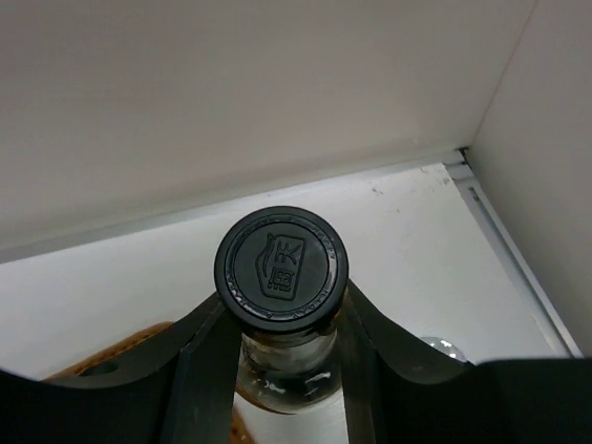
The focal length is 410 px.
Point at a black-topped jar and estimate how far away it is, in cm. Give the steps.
Position in the image: (281, 262)
Endpoints: (230, 310), (338, 310)
Size in the image = 338 - 230 = 108 px
Actual size ≈ 2.6 cm
Depth = focal length * actual size / size in the image = 410 * 2.6 / 108 = 9.9 cm
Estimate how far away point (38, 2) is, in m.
0.315
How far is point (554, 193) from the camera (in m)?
0.479
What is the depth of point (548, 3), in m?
0.424
